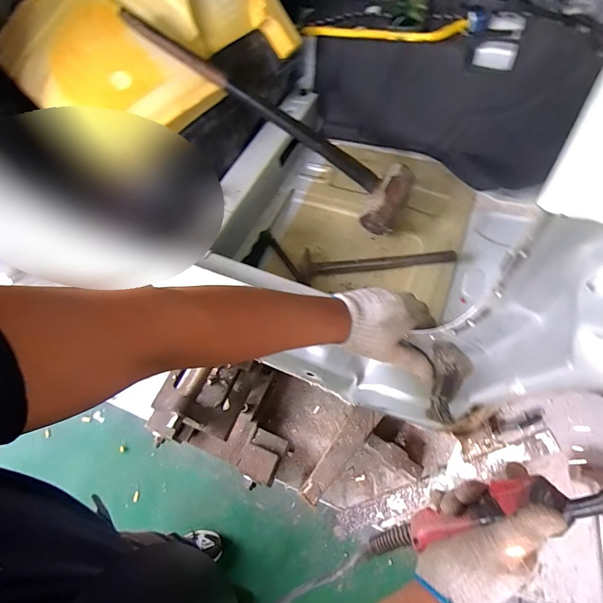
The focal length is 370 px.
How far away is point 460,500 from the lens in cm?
39.6

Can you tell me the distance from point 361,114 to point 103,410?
143.8 centimetres

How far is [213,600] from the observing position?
1.201 meters

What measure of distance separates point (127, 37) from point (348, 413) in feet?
3.023

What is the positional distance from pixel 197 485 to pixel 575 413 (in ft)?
4.035

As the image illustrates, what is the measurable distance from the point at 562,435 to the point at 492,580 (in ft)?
2.419

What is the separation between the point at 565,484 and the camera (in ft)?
2.697

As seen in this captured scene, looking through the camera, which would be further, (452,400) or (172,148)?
(172,148)

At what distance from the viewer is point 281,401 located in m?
0.965

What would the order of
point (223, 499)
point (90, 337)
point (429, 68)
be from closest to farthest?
point (90, 337) → point (429, 68) → point (223, 499)

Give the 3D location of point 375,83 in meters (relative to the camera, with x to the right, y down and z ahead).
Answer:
(0.173, -0.513, 0.860)

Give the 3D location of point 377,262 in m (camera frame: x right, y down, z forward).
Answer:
(0.151, -0.077, 0.730)

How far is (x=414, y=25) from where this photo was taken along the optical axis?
0.771 meters

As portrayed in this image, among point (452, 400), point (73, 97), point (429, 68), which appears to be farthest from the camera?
point (429, 68)

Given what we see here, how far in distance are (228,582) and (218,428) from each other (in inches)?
34.11

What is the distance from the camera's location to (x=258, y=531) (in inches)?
49.89

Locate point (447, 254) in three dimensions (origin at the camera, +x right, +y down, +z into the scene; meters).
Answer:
(0.285, -0.092, 0.716)

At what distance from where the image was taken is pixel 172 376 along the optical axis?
758mm

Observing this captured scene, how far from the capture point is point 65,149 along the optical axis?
31.16 inches

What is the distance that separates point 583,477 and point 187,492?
1.218 m

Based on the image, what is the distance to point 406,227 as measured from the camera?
787mm

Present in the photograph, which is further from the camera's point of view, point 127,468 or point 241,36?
point 127,468
